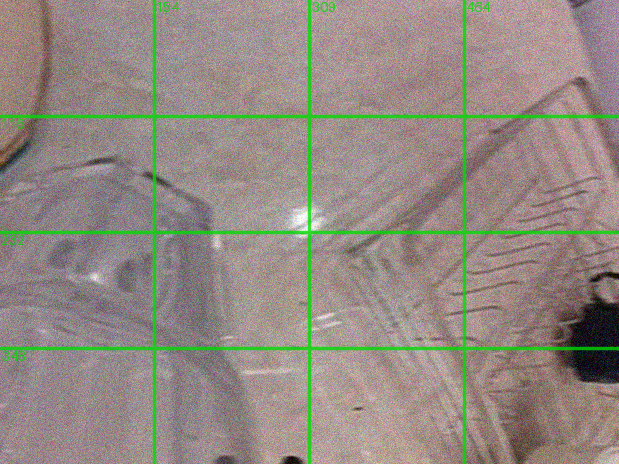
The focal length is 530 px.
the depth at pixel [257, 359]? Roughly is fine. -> 36 cm
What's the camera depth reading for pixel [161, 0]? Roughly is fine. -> 36 cm
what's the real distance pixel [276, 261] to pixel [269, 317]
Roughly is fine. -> 4 cm
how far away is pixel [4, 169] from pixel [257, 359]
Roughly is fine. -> 21 cm
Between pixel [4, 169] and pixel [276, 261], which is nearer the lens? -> pixel [4, 169]
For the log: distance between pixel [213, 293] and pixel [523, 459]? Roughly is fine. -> 38 cm
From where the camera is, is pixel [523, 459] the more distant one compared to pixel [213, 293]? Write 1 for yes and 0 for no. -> 1
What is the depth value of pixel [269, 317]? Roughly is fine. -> 37 cm
